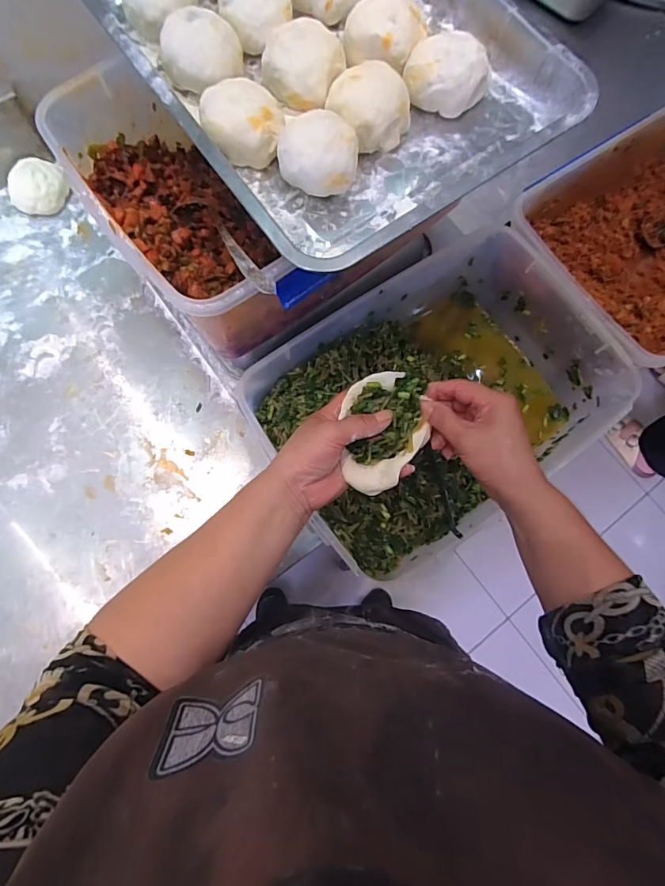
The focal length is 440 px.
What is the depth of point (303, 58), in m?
0.398
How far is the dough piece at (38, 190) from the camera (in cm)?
62.6
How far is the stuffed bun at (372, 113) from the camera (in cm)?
40.5
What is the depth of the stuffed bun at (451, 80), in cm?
42.4
